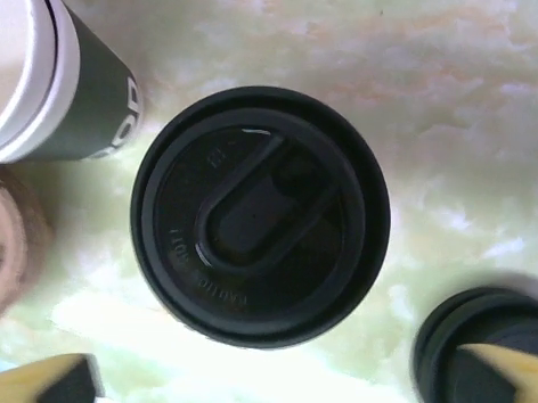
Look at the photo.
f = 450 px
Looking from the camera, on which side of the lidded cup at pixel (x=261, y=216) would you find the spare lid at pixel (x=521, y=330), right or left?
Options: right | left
right
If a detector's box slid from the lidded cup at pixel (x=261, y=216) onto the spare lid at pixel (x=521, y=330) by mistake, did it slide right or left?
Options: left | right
right
